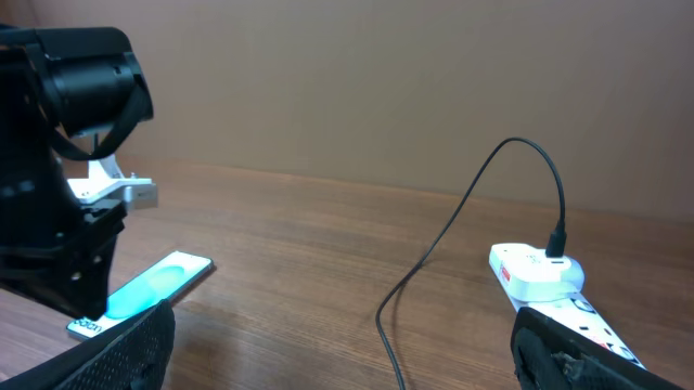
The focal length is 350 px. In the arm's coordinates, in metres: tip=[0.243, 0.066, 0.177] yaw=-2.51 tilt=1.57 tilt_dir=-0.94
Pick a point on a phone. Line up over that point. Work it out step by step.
Phone: pixel (169, 276)
Where the gripper would land: below the image
Error right in the image ~ -0.209 m
Error up in the image ~ 0.260 m
Image right, in the arm's axes = (cos(yaw), sin(yaw)) = (cos(-2.51), sin(-2.51)) = (-0.807, -0.590)
Image up, in the arm's axes = (-sin(yaw), cos(yaw)) = (0.590, -0.807)
Move = error right * image right + error up * image up = -0.209 * (-0.807, -0.590) + 0.260 * (0.590, -0.807) = (0.322, -0.087) m
Target = tip + move = (0.243, 0.066) + (0.322, -0.087) = (0.565, -0.021) m
Distance to move = sqrt(0.322**2 + (-0.087)**2) = 0.334 m
Lined up before the move (within 0.02 m)? 0.334 >= 0.02, so no
